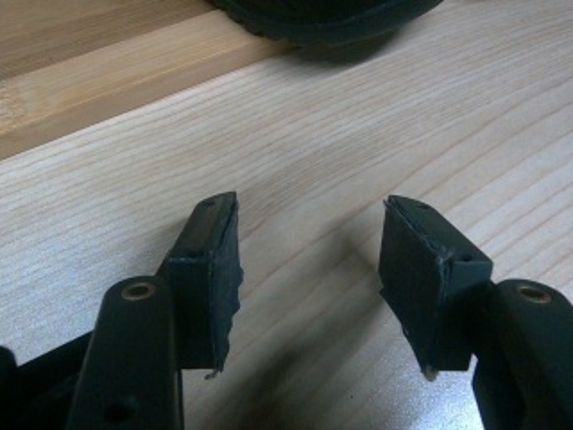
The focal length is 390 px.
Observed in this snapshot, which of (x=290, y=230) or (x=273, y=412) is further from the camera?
(x=290, y=230)

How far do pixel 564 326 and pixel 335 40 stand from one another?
0.321 ft

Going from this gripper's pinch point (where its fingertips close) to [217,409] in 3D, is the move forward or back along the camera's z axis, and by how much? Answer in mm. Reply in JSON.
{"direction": "back", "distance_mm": 21}

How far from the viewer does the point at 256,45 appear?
13.6cm

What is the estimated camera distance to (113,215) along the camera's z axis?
0.11 metres

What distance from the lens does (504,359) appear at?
6.2 centimetres

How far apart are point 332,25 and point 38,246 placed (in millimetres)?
107

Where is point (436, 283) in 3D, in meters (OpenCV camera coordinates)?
(0.027, 0.012, 0.070)

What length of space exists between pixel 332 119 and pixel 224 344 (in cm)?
8.6

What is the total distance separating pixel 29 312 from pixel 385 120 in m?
0.12

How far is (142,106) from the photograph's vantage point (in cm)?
13.0

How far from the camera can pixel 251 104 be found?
13.4 cm

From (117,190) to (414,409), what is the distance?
4.00 inches

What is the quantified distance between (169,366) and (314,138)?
0.306 feet

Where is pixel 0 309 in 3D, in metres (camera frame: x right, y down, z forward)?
(-0.075, 0.025, 0.099)

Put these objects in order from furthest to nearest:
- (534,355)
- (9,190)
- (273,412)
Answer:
(9,190)
(273,412)
(534,355)

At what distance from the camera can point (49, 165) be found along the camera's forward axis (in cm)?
11.8

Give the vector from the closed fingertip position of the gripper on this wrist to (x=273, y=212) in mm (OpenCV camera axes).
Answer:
(-11, -8, 3)

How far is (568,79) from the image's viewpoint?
0.493ft

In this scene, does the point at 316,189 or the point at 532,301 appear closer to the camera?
the point at 532,301

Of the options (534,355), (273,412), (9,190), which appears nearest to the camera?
(534,355)

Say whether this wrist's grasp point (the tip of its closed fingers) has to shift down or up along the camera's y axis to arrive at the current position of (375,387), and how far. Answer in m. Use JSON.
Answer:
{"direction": "down", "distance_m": 0.036}

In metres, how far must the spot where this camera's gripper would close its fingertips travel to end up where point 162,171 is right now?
0.05

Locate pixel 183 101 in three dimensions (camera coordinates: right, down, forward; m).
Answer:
(-0.036, -0.039, 0.133)

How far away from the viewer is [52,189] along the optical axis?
115mm

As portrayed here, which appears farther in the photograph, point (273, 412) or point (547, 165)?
point (547, 165)

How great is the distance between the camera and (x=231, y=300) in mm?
83
